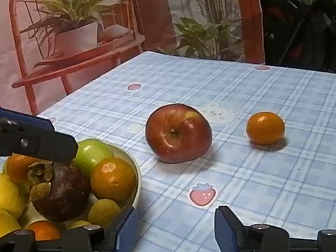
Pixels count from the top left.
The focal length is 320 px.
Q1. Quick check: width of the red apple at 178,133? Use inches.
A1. 2.6 inches

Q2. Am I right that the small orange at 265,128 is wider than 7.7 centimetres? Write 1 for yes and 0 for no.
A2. 0

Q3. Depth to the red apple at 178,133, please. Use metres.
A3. About 0.307 metres.

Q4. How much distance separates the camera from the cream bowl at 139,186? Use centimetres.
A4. It's 27.1 centimetres away.

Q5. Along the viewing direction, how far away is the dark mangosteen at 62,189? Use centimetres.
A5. The depth is 25.1 centimetres.

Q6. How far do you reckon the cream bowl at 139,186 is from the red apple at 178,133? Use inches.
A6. Somewhere around 2.7 inches.

